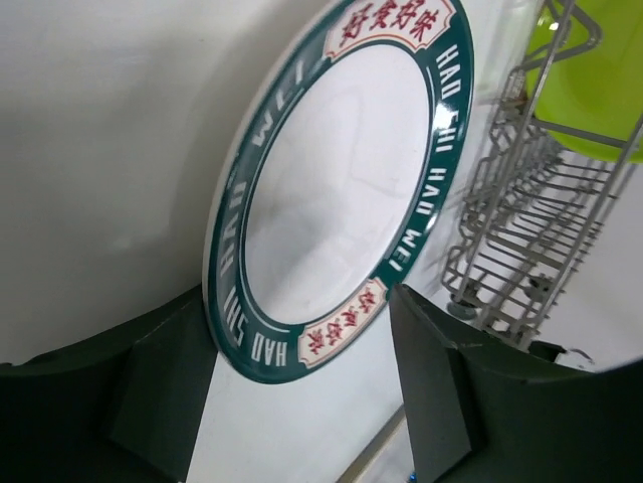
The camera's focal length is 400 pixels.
the surface at [640, 248] camera depth = 0.771 m
the surface at [342, 387] distance to camera = 0.310 m
which farther the surface at [24, 343] or the surface at [345, 334] = the surface at [345, 334]
